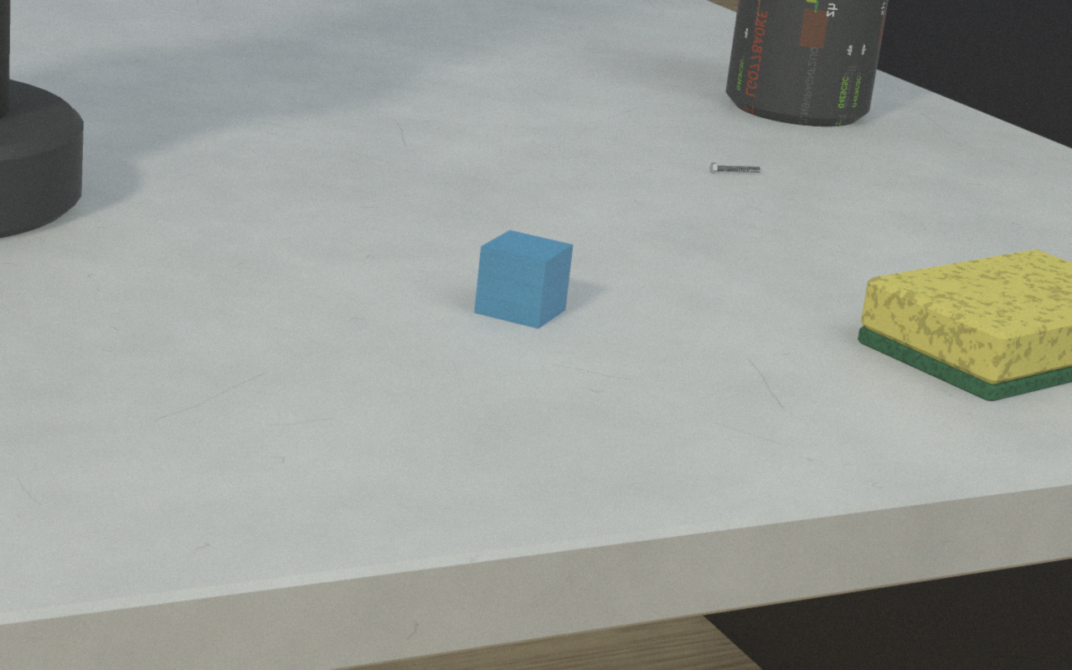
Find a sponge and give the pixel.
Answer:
(977,322)

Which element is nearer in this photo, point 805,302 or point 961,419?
point 961,419

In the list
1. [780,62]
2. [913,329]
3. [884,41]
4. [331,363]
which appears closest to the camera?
[331,363]

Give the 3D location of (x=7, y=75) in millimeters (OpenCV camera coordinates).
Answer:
(-201, -99, 747)

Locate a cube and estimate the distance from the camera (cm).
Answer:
[523, 279], 68.8 cm

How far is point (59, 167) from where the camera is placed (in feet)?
2.410

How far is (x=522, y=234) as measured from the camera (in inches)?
27.89

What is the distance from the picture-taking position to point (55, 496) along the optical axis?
526mm

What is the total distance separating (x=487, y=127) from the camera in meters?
0.954

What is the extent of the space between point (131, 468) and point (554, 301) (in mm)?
200

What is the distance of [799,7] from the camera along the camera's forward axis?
3.294ft

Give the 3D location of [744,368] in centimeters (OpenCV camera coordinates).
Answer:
(7.2, 1.2, 67.5)

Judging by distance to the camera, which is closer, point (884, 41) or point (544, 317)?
point (544, 317)

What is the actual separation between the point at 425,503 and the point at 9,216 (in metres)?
0.251

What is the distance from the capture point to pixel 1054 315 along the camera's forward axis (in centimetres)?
68.6

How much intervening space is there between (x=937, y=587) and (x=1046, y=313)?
1011 mm

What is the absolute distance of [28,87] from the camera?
2.601 ft

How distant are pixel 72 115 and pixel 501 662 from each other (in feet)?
3.896

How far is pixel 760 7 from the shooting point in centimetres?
101.7
